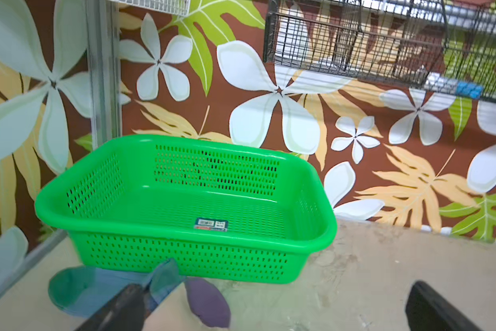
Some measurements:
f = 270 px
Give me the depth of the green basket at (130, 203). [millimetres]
485

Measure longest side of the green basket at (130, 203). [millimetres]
367

